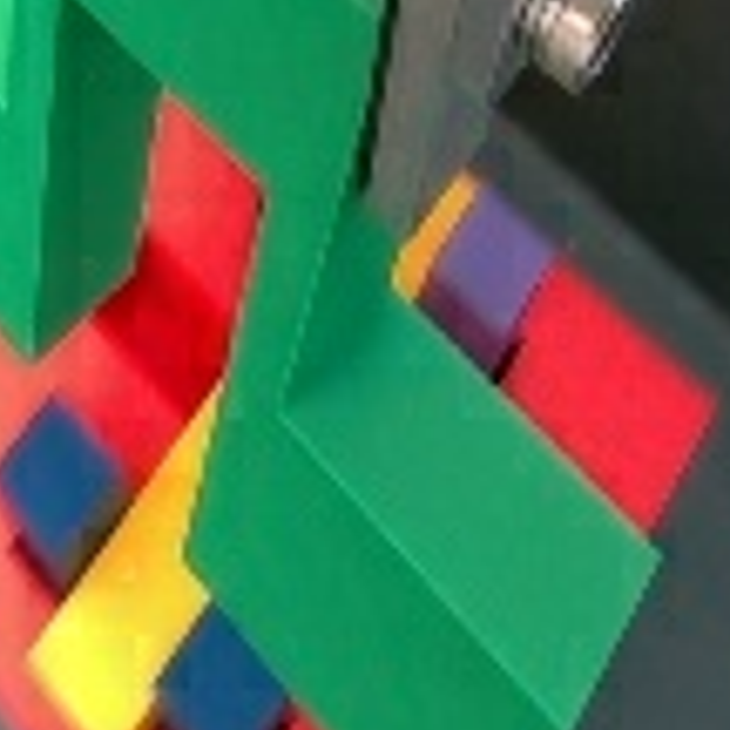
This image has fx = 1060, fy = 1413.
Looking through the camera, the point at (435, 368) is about 0.180m away.
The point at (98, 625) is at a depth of 0.336m.
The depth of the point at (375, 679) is 0.178m.
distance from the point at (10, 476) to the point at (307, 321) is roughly 0.195m
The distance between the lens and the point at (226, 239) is 0.408m.
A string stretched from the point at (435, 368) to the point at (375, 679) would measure 0.039m.
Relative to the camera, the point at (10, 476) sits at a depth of 0.318m.
